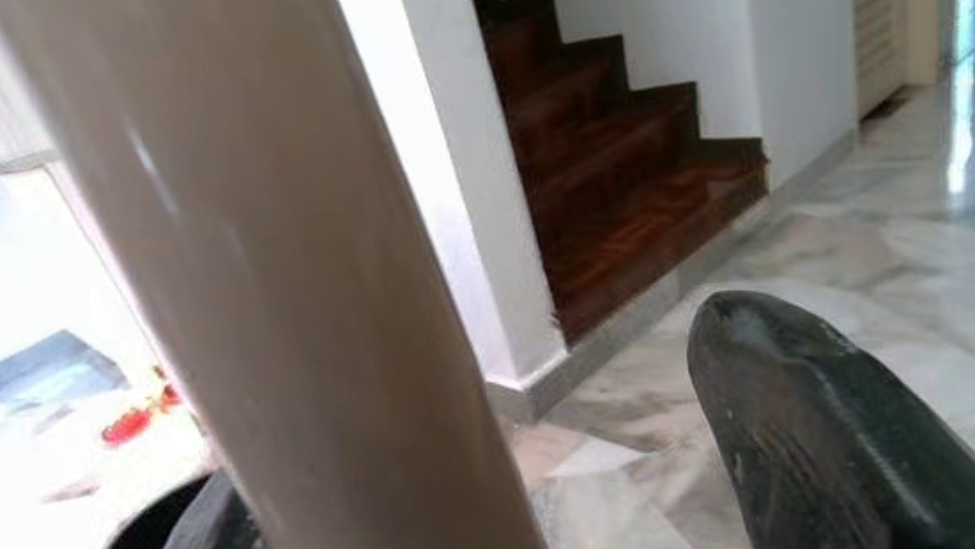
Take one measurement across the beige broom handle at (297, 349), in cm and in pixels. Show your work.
Physical size ≈ 2.6 cm
Endpoints: (192, 404), (441, 275)
Apparent size = √((441 − 192)² + (404 − 275)²) = 280 px
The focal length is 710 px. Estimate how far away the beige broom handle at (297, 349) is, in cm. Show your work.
Distance from the camera = focal length × physical size ÷ apparent size = 710 × 2.6 ÷ 280 = 6.6 cm
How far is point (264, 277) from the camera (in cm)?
5.8
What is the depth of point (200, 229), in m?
0.057
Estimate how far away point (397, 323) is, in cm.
6.3
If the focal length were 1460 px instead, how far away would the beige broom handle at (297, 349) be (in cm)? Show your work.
Distance from the camera = focal length × physical size ÷ apparent size = 1460 × 2.6 ÷ 280 = 13.6 cm
